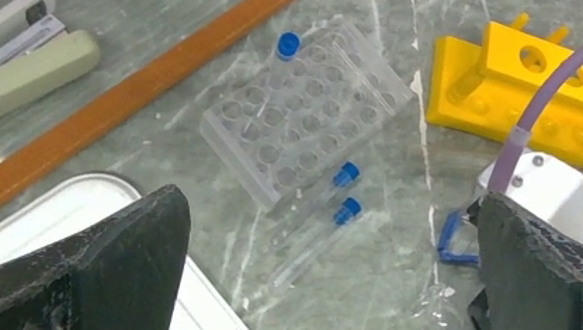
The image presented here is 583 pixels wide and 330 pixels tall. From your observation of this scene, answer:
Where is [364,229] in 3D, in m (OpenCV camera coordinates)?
(0.053, 0.046, 0.434)

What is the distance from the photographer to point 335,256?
1.388ft

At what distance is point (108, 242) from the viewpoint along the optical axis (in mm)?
109

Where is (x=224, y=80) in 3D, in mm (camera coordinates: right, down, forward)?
(-48, -62, 448)

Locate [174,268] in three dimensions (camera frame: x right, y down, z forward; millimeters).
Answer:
(-26, 24, 144)

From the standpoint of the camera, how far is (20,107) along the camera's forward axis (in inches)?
15.39

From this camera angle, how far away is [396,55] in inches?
19.09

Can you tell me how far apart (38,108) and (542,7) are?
43.0 centimetres

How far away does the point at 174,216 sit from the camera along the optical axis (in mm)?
142

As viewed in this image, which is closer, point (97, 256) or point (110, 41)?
point (97, 256)

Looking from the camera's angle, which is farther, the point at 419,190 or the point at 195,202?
the point at 419,190

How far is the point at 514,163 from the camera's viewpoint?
0.30 meters

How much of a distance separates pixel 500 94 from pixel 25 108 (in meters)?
0.35

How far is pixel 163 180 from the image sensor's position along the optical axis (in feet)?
1.36

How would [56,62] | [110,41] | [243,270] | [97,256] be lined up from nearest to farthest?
1. [97,256]
2. [56,62]
3. [243,270]
4. [110,41]

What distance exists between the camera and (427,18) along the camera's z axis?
1.646ft

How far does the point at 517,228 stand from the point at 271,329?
0.31m

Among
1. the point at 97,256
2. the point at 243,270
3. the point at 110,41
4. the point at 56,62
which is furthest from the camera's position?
the point at 110,41

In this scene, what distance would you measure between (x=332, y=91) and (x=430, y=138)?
3.56 inches

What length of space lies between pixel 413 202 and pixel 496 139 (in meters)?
0.10

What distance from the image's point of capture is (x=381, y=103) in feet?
1.48

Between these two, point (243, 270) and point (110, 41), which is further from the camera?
point (110, 41)

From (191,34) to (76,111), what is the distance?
9.2 centimetres
